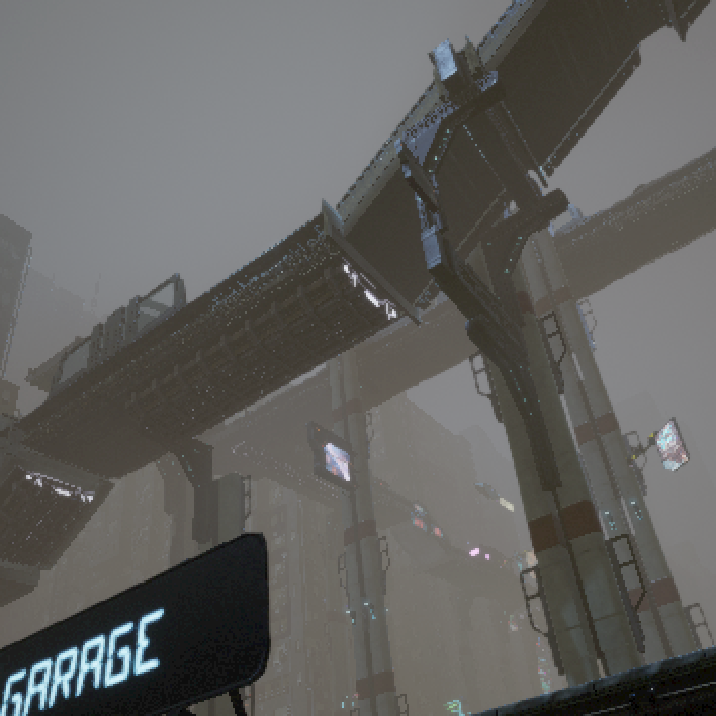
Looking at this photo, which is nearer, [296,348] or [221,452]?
[296,348]

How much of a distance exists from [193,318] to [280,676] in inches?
1861

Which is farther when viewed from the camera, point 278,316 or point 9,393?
point 9,393

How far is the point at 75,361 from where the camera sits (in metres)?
45.2

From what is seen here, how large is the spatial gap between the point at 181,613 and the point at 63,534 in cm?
2721

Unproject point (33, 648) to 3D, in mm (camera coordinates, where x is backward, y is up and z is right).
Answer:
(-10922, -4834, -5255)

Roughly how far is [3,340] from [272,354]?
37911 mm

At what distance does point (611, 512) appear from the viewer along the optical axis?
94.2 feet

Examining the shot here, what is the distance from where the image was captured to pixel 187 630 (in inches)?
347

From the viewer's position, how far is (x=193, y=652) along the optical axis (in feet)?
28.0

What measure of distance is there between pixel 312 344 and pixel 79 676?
17.0m

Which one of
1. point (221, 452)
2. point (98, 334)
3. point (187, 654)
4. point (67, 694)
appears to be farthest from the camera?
point (221, 452)

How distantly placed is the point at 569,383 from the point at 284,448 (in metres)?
28.1

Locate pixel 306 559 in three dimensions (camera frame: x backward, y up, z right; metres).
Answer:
(-68.03, -21.70, -5.31)

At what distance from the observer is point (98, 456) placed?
1278 inches

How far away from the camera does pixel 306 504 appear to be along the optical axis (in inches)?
2855

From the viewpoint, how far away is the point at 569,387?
111 ft

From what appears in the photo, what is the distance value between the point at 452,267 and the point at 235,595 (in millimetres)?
12778

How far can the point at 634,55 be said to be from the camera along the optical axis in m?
25.5

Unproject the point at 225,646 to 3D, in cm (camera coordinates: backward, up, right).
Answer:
(-822, -375, -169)

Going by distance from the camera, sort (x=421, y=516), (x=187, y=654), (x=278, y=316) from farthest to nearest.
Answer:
(x=421, y=516), (x=278, y=316), (x=187, y=654)

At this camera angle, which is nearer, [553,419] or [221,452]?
[553,419]

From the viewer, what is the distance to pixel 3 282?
58717mm
